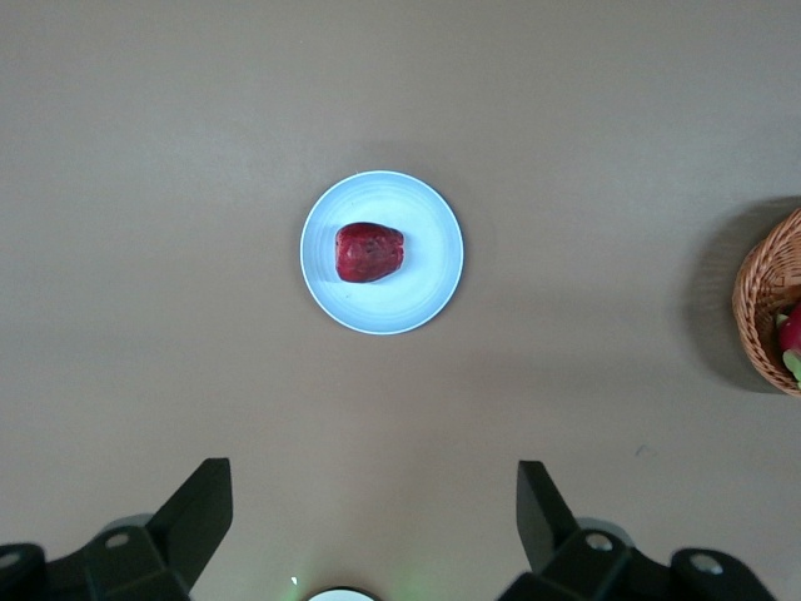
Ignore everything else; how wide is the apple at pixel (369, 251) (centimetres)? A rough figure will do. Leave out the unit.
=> 8
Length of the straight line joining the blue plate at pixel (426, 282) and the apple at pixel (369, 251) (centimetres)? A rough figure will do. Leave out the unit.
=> 10
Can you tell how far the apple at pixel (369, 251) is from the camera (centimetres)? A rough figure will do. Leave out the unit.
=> 55
